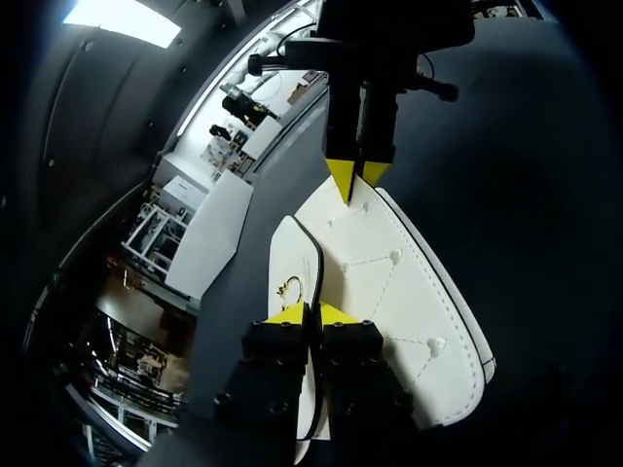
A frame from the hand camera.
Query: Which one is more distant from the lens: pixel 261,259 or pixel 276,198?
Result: Pixel 276,198.
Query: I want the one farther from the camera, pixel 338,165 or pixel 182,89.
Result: Pixel 182,89.
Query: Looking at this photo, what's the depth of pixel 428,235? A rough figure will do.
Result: Approx. 0.14 m.
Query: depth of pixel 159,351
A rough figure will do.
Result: Approx. 2.76 m.
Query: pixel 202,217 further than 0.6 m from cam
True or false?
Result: False.
